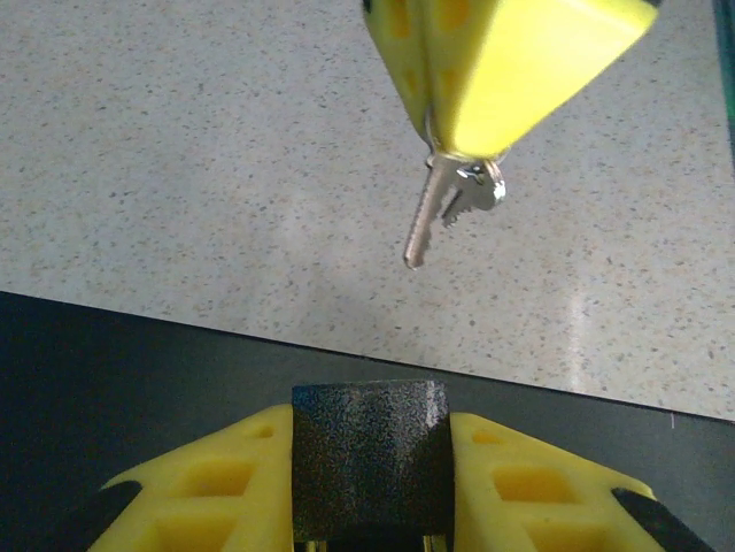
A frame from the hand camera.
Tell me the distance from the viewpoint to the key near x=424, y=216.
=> The key near x=424, y=216 is at a depth of 9.0 centimeters.
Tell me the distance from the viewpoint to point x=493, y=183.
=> Point x=493, y=183 is at a depth of 10.3 centimeters.
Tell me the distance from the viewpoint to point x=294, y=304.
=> Point x=294, y=304 is at a depth of 28.9 centimeters.
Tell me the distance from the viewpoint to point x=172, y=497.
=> Point x=172, y=497 is at a depth of 6.6 centimeters.
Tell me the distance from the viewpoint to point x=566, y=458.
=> Point x=566, y=458 is at a depth of 7.1 centimeters.
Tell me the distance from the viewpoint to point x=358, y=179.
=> Point x=358, y=179 is at a depth of 32.4 centimeters.
